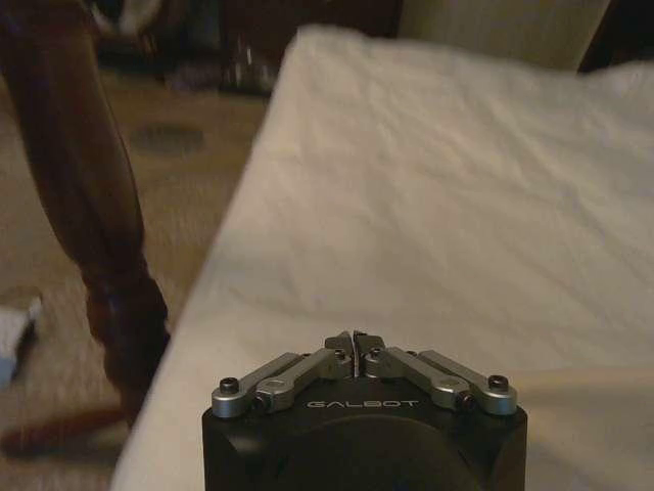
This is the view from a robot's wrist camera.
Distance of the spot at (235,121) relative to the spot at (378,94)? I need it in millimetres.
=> 1561
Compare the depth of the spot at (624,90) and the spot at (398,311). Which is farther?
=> spot at (624,90)
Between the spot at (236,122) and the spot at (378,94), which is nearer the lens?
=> spot at (378,94)
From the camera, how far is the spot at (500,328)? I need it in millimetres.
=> 398
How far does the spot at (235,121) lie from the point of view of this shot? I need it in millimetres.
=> 2303
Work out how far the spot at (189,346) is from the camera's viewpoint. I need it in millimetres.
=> 353
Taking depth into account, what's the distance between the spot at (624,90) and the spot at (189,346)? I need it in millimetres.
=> 1637
